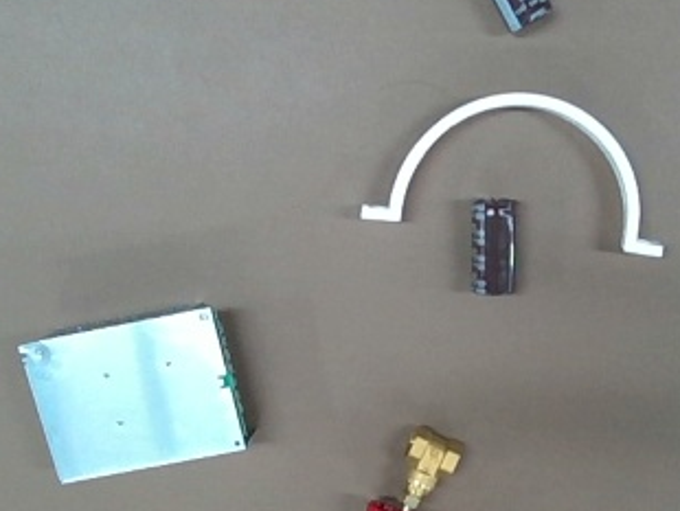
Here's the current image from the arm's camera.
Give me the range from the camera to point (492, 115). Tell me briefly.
Somewhere near 56.0 cm.
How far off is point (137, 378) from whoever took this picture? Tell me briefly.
Approximately 56.1 cm.
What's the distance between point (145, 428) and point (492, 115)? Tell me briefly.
~30.7 cm
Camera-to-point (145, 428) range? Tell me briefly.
About 56.5 cm.
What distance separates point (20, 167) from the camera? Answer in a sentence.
Its depth is about 59.0 cm.
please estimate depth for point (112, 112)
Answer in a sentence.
It's roughly 58.1 cm from the lens.
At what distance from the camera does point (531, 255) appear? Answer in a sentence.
The camera is 56.9 cm from point (531, 255).
